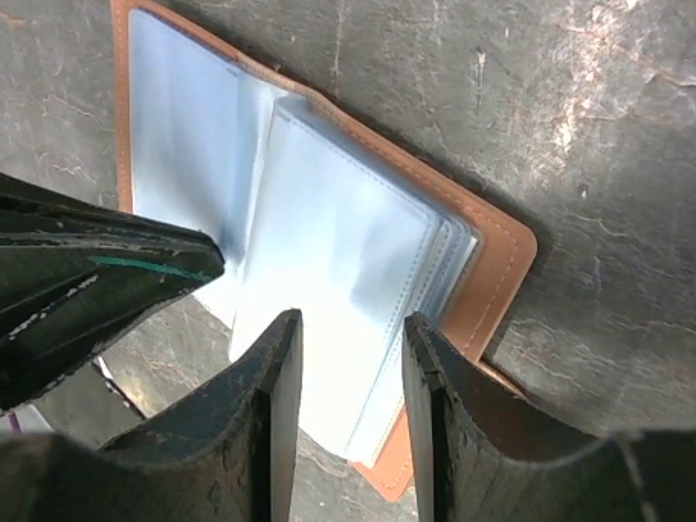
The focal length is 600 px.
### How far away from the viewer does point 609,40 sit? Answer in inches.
4.3

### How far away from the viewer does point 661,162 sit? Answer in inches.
4.3

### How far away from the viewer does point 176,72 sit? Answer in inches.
7.4

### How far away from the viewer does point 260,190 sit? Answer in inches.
6.9

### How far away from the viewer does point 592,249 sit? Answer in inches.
4.9

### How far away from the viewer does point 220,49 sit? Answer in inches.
6.8

